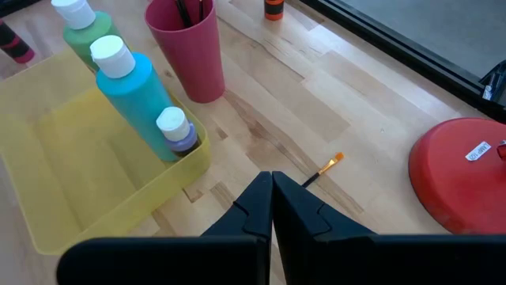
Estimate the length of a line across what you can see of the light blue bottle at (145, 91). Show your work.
Actual size ≈ 4.7 cm
Endpoints: (120, 113), (160, 80)
Size in pixels = √((160 - 120)² + (113 - 80)²) = 52 px
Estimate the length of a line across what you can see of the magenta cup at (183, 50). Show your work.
Actual size ≈ 6.3 cm
Endpoints: (163, 53), (219, 46)
Size in pixels = √((219 - 163)² + (53 - 46)²) = 56 px
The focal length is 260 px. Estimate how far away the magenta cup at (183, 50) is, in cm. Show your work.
Distance = focal length × actual size / size in pixels = 260 × 6.3 / 56 = 29.2 cm
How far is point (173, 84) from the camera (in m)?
0.394
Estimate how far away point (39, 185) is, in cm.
28.7
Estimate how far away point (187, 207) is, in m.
0.299
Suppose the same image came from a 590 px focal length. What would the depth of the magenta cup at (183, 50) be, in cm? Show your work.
Distance = focal length × actual size / size in pixels = 590 × 6.3 / 56 = 66.4 cm
